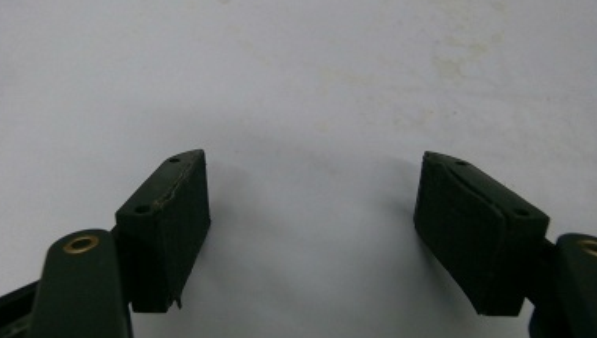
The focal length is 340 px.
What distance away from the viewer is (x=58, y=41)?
140mm

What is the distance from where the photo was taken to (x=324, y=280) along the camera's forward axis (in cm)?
10.1

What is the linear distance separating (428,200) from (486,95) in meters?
0.075

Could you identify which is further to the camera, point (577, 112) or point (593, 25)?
point (593, 25)

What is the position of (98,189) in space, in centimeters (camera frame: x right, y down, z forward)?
(-6.7, 0.7, 11.0)

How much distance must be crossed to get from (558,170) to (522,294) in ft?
0.253

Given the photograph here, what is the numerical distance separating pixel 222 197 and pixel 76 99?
0.072m

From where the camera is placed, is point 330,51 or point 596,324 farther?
point 330,51

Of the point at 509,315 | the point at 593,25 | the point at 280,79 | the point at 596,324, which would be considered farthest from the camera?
the point at 593,25

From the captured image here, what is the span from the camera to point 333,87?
136 millimetres

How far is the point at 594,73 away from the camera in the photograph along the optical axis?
14.7 centimetres

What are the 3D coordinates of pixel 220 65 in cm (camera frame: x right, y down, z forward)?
(-3.2, -4.3, 13.8)

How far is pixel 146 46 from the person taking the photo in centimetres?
14.1

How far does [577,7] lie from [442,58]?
8.1cm

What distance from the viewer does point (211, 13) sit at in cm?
15.3

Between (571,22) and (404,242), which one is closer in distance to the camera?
(404,242)

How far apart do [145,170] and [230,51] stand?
0.204 feet

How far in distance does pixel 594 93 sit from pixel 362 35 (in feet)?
0.315

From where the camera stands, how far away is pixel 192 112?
0.416 feet

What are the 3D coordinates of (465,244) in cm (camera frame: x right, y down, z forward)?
(3.6, 1.6, 7.5)

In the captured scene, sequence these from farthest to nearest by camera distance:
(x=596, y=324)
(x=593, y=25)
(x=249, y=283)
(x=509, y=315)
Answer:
(x=593, y=25) > (x=249, y=283) > (x=509, y=315) > (x=596, y=324)

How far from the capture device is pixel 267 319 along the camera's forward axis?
0.313ft

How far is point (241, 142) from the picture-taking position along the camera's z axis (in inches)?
4.81
